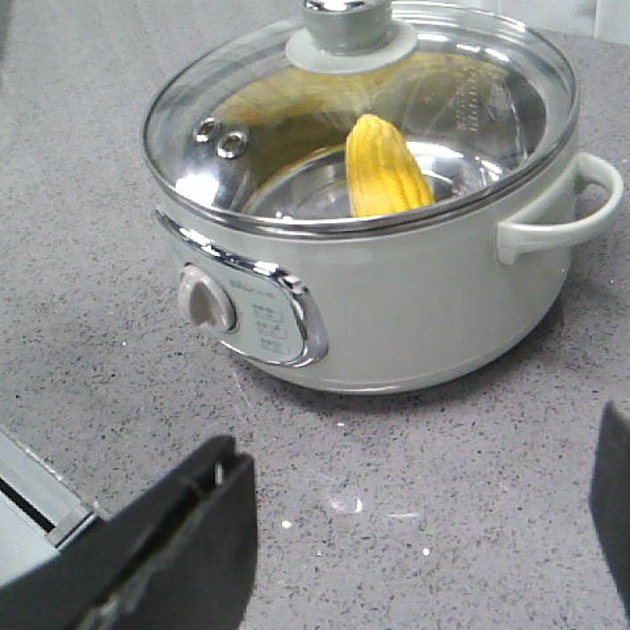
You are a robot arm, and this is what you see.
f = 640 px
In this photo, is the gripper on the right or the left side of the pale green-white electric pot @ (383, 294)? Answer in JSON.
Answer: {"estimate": "right"}
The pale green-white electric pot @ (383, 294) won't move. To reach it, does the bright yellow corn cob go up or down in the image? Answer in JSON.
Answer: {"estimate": "down"}
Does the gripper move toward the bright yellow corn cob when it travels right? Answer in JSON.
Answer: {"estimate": false}
